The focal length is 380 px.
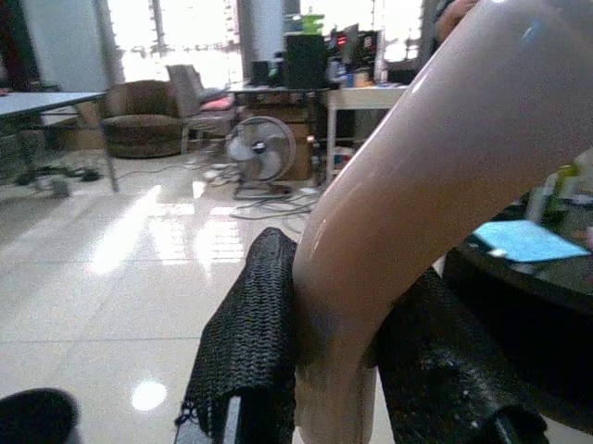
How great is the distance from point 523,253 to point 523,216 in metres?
0.241

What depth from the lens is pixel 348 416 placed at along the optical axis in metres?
0.084

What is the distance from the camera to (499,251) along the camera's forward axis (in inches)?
39.25

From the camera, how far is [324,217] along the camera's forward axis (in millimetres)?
66

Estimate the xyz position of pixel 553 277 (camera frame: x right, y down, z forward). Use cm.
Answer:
(61.1, 13.8, 88.3)

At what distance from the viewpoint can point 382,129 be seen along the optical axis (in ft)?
0.210

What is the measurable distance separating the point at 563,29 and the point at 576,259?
1098mm

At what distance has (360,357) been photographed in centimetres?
7.3

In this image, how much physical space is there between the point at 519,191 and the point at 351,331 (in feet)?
0.126

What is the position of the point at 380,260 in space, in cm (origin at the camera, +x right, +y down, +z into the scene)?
(1.3, 0.7, 6.0)

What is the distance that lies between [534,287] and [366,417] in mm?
975

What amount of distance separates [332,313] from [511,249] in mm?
1095

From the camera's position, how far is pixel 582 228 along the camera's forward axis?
1077 mm

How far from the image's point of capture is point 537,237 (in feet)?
3.416

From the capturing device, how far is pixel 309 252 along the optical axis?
0.224ft

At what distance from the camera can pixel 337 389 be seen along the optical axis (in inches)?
3.06

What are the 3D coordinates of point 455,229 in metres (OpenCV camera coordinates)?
(0.026, 0.002, 0.060)
